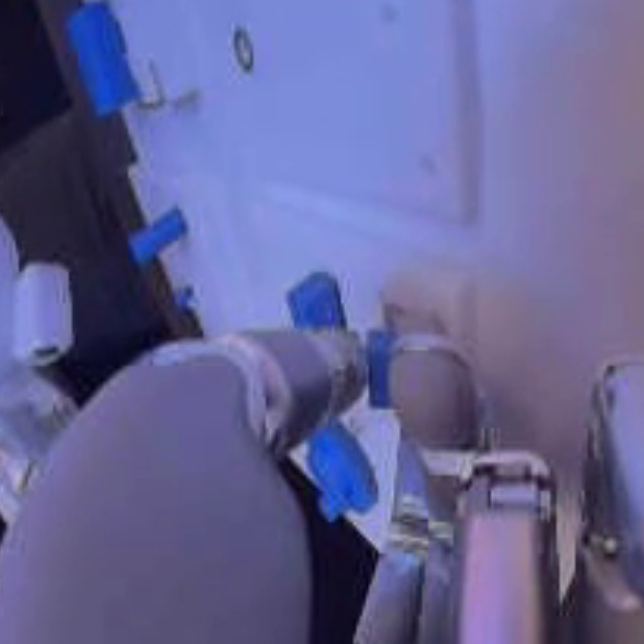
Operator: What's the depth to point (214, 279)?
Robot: 273 mm
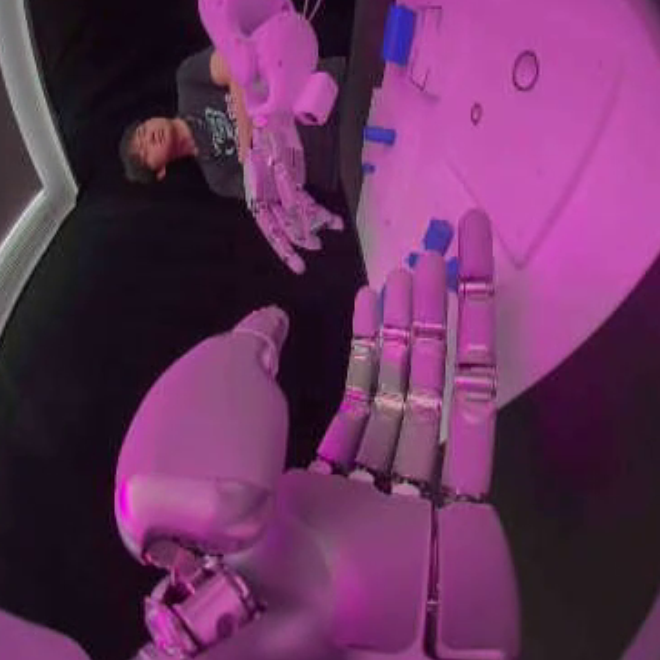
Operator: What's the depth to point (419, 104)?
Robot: 211 mm
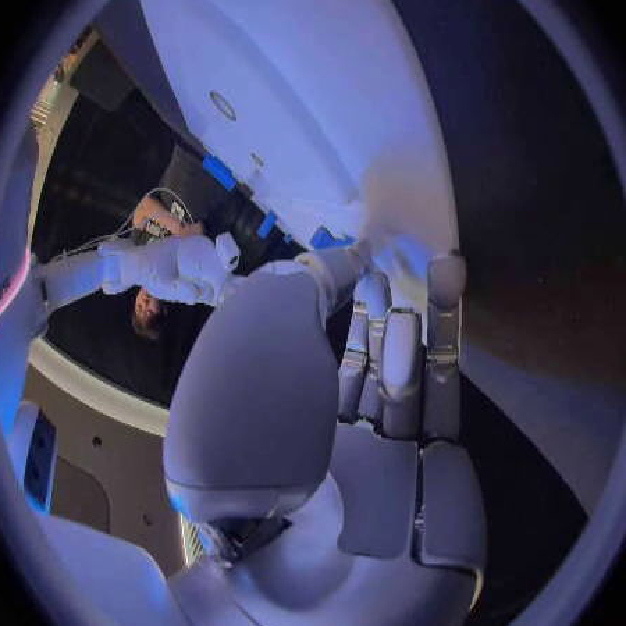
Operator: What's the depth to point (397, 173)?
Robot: 60 mm
